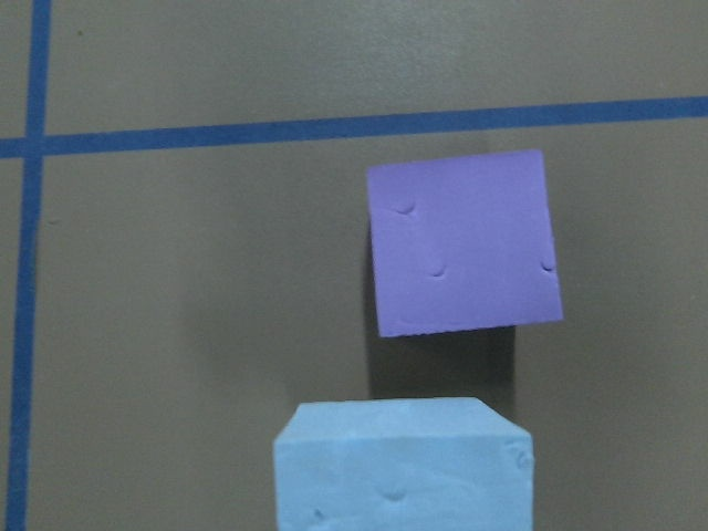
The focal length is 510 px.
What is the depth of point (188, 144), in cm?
24.5
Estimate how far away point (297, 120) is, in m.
0.244
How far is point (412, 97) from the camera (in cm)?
24.3
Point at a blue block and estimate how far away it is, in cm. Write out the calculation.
Position in the image: (422, 464)
Opposite edges: (274, 464), (532, 464)
Size in the image = 532 - 274 = 258 px
Real size ≈ 7.3 cm
Depth = focal length · real size / size in the image = 510 · 7.3 / 258 = 14.4 cm
